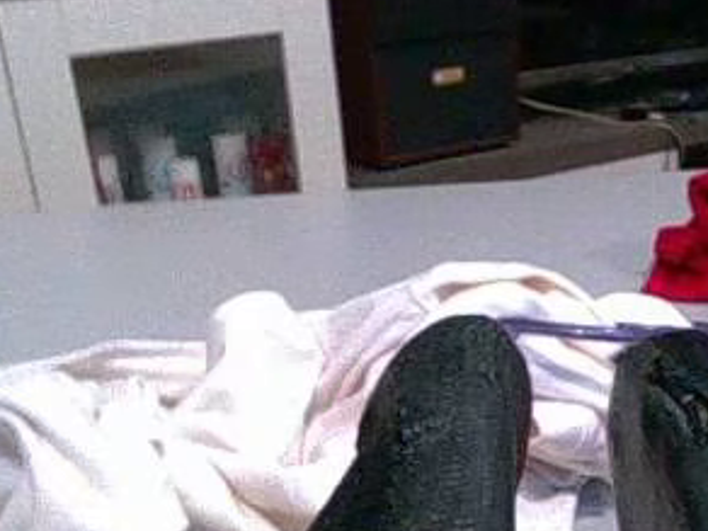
> Please compute the straight-line distance between pixel <248, 318> and pixel <284, 146>. Answer in cm.
83.1 centimetres
> Work out how far pixel <66, 163> is from the camera's viewpoint. Answer in cm.
108.1 centimetres
> whether pixel <304, 98> is farther from the viewer than pixel <248, 318>
Yes
> What's the range from the camera to pixel <585, 464>? Answer in cm.
31.2 centimetres
> Pixel <585, 464> to pixel <304, 98>, how far? Answer in cm.
91.3 centimetres
> Roughly how much farther back than pixel <173, 447> is pixel <146, 386>? Answer in cm.
6.8 centimetres
